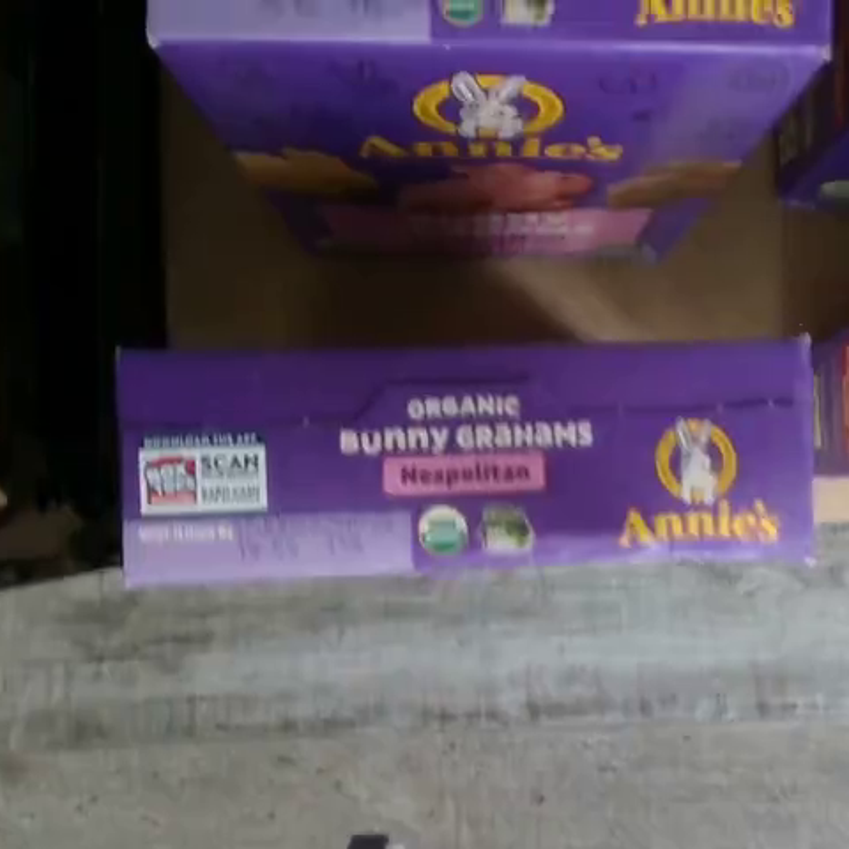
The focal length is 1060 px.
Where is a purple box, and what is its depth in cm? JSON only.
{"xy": [478, 128], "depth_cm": 25.6}
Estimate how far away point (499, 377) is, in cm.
20.8
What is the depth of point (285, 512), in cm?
20.8
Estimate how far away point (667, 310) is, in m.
0.41
